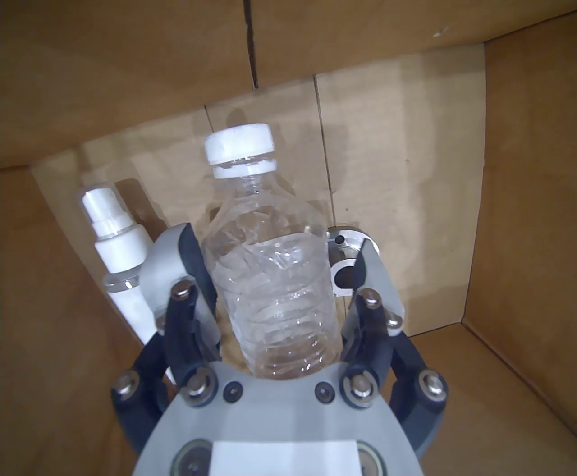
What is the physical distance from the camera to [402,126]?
0.431 ft

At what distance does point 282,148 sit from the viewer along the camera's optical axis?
0.13 metres

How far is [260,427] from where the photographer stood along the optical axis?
0.05m

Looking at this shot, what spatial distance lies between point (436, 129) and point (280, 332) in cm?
15.5

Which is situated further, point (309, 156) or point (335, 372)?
point (309, 156)

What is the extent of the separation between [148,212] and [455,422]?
0.26m

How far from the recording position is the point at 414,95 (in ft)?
0.41

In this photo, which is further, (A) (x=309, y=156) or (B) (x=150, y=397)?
(A) (x=309, y=156)

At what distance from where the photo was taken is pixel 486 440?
0.13 metres

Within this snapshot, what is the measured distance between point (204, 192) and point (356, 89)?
4.37 inches

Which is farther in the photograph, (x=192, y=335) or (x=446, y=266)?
(x=446, y=266)

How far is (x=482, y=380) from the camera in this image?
15.6 centimetres

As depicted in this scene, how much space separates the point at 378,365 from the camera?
67 mm

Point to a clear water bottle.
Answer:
[270, 289]

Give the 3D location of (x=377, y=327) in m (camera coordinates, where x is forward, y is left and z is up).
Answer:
(0.078, -0.036, -0.032)

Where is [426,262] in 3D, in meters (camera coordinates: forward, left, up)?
(0.169, -0.117, -0.018)

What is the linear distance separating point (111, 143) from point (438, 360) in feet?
0.97

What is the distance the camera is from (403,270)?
17.2 cm
